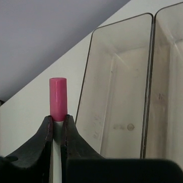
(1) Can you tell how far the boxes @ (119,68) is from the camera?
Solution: The boxes @ (119,68) sits about 28.6 cm away.
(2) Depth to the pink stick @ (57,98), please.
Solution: Depth: 13.1 cm.
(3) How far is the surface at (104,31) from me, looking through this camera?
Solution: 26.0 cm from the camera.
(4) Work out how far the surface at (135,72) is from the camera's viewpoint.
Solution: Around 27.1 cm.
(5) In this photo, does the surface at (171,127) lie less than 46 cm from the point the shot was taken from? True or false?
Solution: true
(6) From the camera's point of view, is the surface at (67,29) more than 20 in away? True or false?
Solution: false
